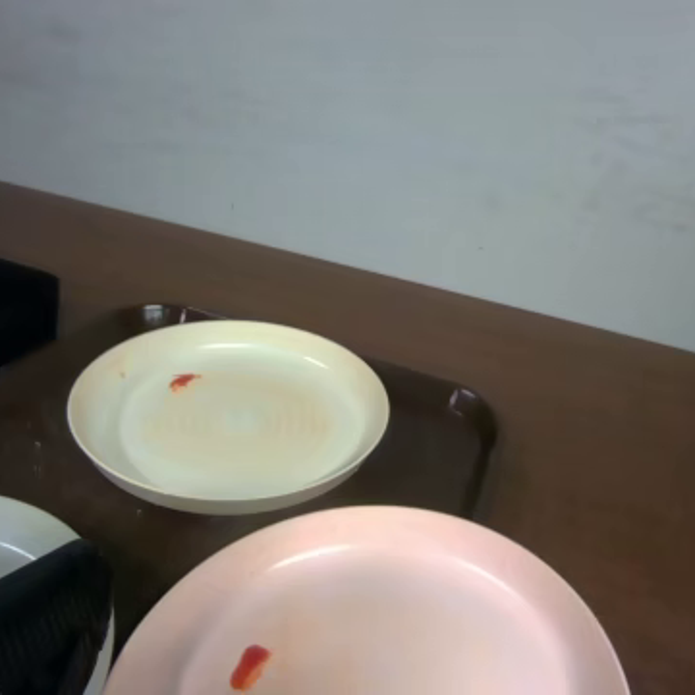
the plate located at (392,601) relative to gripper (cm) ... 1 left, 16 down and 14 forward
